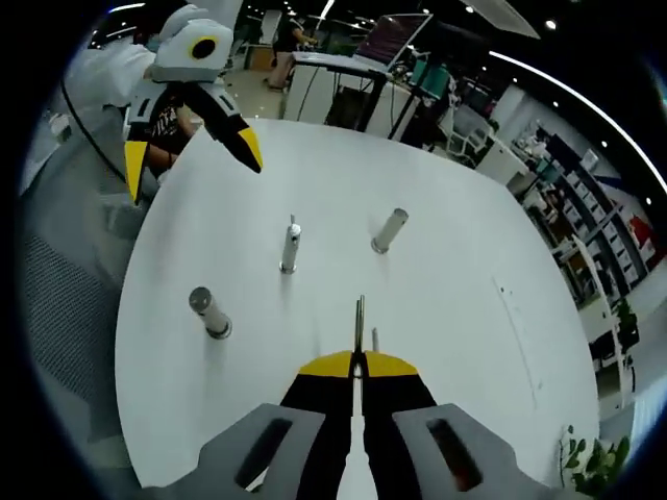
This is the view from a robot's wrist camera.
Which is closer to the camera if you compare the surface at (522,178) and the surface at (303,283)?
surface at (303,283)
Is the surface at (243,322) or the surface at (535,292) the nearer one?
surface at (243,322)
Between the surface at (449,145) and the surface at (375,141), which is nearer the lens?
surface at (375,141)
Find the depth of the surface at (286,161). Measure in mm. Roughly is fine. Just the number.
353
